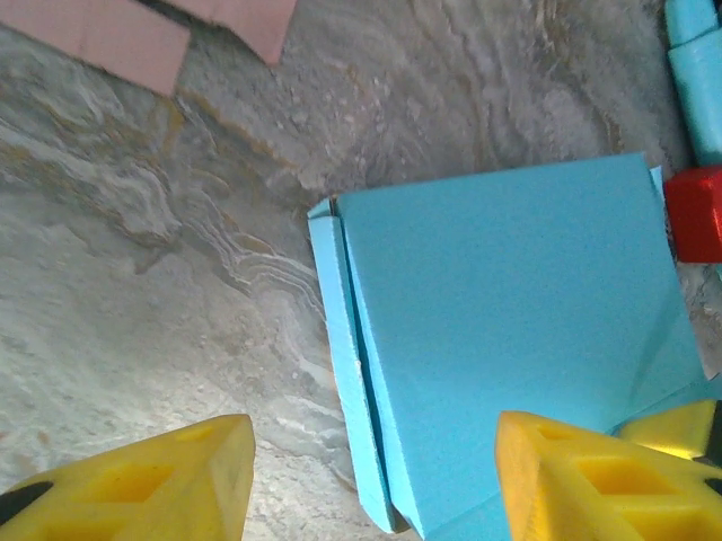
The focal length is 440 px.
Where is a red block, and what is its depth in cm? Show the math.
Position in the image: (693, 194)
Edges: (693, 169), (693, 262)
Span in pixels = 262 - 169 = 93 px
True span: about 6.3 cm
Distance = focal length * true span / span in pixels = 440 * 6.3 / 93 = 29.8 cm
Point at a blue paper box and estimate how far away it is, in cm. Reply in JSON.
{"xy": [490, 293], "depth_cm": 18.5}
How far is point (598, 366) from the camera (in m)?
0.206
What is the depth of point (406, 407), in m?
0.163
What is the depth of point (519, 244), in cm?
19.6
